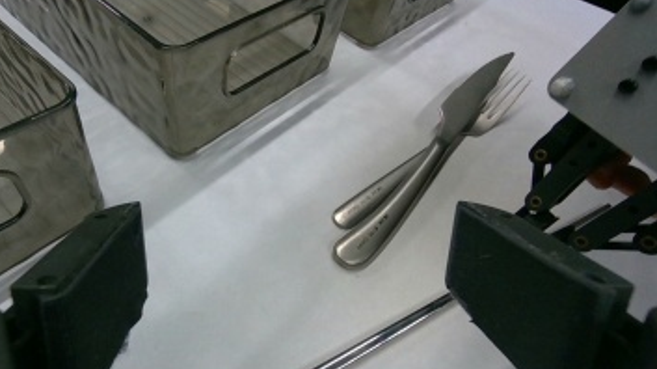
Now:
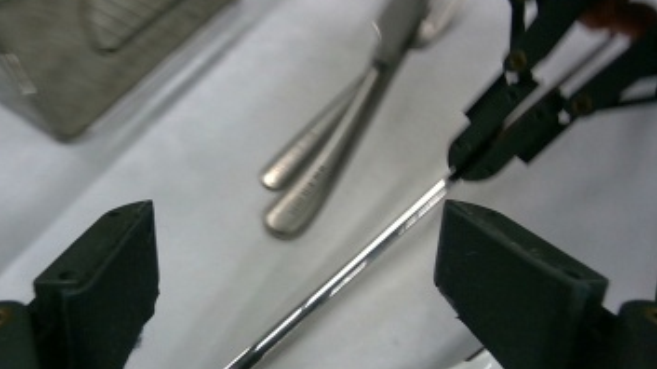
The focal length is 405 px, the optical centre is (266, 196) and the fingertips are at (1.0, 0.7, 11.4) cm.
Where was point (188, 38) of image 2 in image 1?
[286, 94]
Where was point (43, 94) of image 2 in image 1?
[175, 118]
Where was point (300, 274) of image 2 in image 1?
[360, 302]
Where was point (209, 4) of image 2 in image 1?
[305, 71]
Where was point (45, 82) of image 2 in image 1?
[180, 109]
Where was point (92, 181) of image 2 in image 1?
[193, 193]
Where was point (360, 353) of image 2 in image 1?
out of view
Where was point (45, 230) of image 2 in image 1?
[152, 225]
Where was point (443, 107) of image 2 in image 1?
[490, 184]
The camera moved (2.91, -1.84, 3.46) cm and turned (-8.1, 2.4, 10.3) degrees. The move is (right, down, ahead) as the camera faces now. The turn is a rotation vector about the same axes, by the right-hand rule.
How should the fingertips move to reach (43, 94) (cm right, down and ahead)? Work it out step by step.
Same point in image 1: (175, 118)
Lens distortion: small
Without the rotation = (175, 118) rotated by (8.1, -2.4, -10.3) degrees = (135, 76)
Parallax in x = 135 - 43 = 92 px
Pixels from centre = 135 - 266 = -131 px
Depth = (focal length * move right - pixels from centre * move ahead) / parallax = (405 * 2.91 - (-131) * 3.46) / 92 = (1178.55 - (-453.26)) / 92 = 1631.81 / 92 = 17.7 cm
Right of the camera = (x - centre x) * depth / focal length = (43 - 266) * 17.7 / 405 = -9.7 cm
Down from the camera = (y - centre y) * depth / focal length = (94 - 196) * 17.7 / 405 = -4.5 cm
Offset = (right, down, depth) - fingertips = (-9.7, -4.5, 17.7) - (1.0, 0.7, 11.4) = (-10.7, -5.2, 6.3) cm
Is that point where the fingertips would close? no
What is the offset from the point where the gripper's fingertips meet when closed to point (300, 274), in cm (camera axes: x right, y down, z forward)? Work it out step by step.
Same point in image 1: (360, 302)
Lens distortion: small
Without the rotation = (360, 302) rotated by (8.1, -2.4, -10.3) degrees = (352, 226)
Parallax in x = 352 - 300 = 52 px
Pixels from centre = 352 - 266 = 86 px
Depth = (focal length * move right - pixels from centre * move ahead) / parallax = (405 * 2.91 - 86 * 3.46) / 52 = (1178.55 - 297.56) / 52 = 880.99 / 52 = 16.9 cm
Right of the camera = (x - centre x) * depth / focal length = (300 - 266) * 16.9 / 405 = 1.4 cm
Down from the camera = (y - centre y) * depth / focal length = (274 - 196) * 16.9 / 405 = 3.3 cm
Offset = (right, down, depth) - fingertips = (1.4, 3.3, 16.9) - (1.0, 0.7, 11.4) = (0.4, 2.6, 5.5) cm
Is that point where the fingertips would close? no
